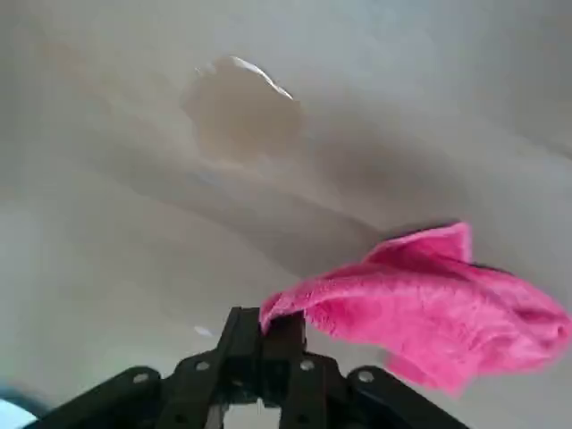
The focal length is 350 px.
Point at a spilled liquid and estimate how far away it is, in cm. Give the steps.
Location: (243, 107)
Edges: (194, 79), (283, 154)
Size in the image = √((283 − 194)² + (154 − 79)²) = 116 px
Actual size ≈ 8.8 cm
Distance from the camera = focal length × actual size ÷ size in the image = 350 × 8.8 ÷ 116 = 26.6 cm
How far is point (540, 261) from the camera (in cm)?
27.2
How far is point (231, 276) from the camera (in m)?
0.328
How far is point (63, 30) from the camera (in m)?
0.262
